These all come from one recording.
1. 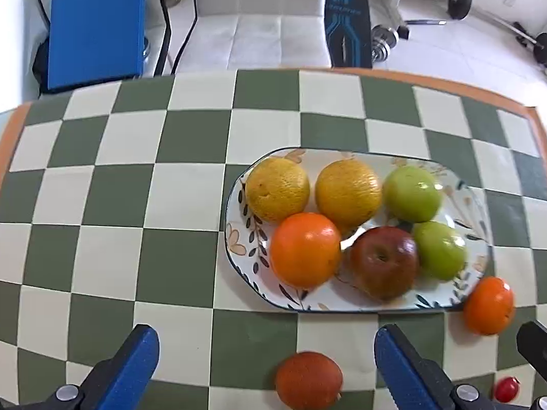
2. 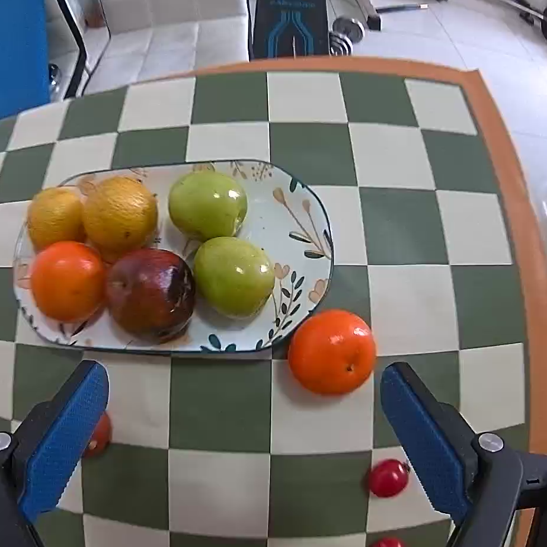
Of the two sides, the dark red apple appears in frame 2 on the left.
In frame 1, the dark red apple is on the right.
